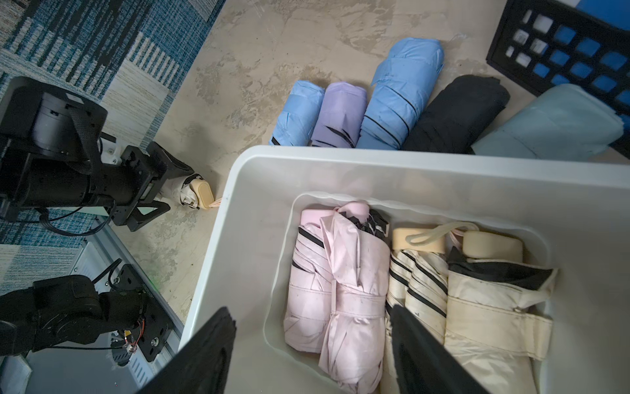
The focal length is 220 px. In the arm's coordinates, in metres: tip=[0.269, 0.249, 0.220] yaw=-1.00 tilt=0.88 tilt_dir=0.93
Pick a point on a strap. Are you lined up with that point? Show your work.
Strap: at (517, 333)
Spot straight below the gripper: (368, 299)
Gap right in the picture ≈ 0.114 m
Gap up in the picture ≈ -0.020 m
Picture right, in the arm's axes = (cos(yaw), sin(yaw)) = (cos(-1.00), sin(-1.00)) = (0.540, -0.841)
Picture up, in the arm's axes = (-sin(yaw), cos(yaw)) = (0.841, 0.540)
Move = gap right × picture right + gap up × picture up = 0.114 × (0.540, -0.841) + (-0.020) × (0.841, 0.540) = (0.045, -0.107) m
Target = tip + move = (0.269, 0.249) + (0.045, -0.107) = (0.314, 0.142) m
Length of the move = √(0.045² + (-0.107)²) = 0.116 m
Lined up (within 0.02 m)? 0.116 ≥ 0.02, so no
